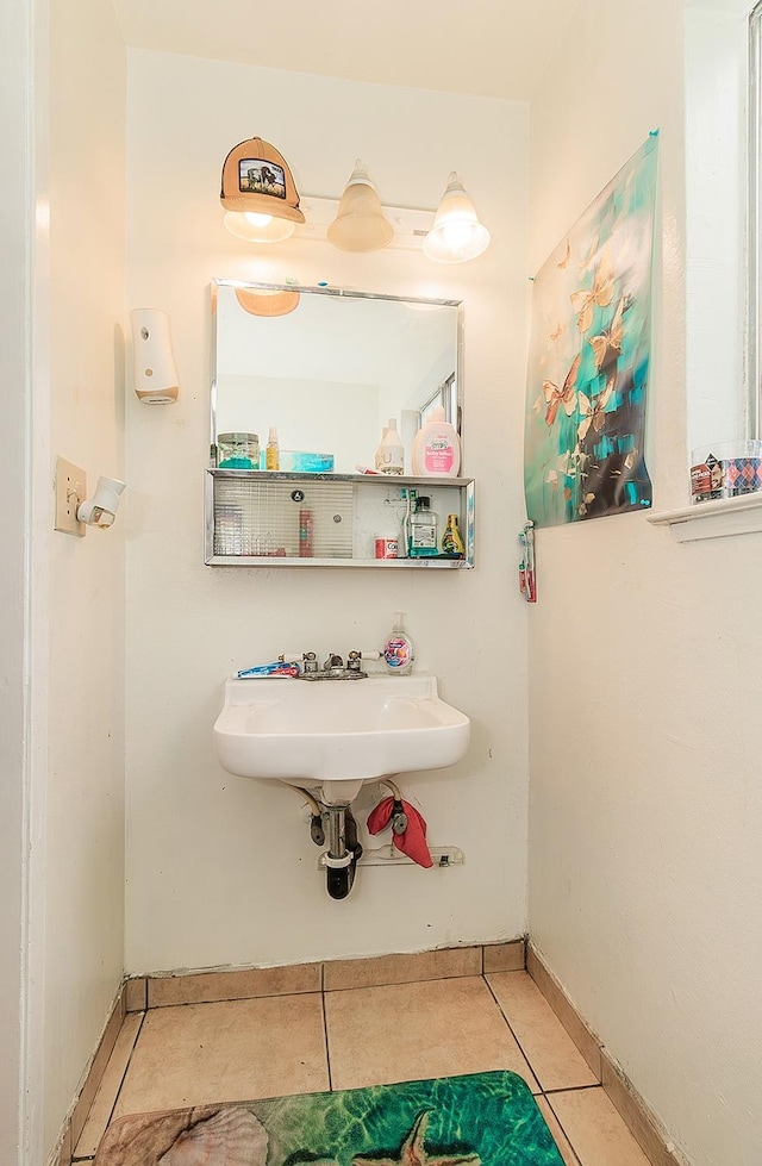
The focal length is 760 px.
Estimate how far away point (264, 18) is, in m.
1.565
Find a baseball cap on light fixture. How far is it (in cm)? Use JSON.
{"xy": [258, 193], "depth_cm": 152.3}
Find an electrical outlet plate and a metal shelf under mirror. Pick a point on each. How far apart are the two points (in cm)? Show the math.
Electrical outlet plate: pixel (69, 497), depth ≈ 127.4 cm
Metal shelf under mirror: pixel (326, 517), depth ≈ 168.3 cm
Difference across the image ≈ 40.0 cm
Depth difference = 168.3 − 127.4 = 40.9 cm
Distance = √(difference across the image² + depth difference²) = √(40.0² + 40.9²) = 57.2 cm
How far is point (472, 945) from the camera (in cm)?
174.2
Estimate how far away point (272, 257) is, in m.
1.682
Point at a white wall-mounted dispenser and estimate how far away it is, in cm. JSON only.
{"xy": [152, 357], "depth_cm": 154.6}
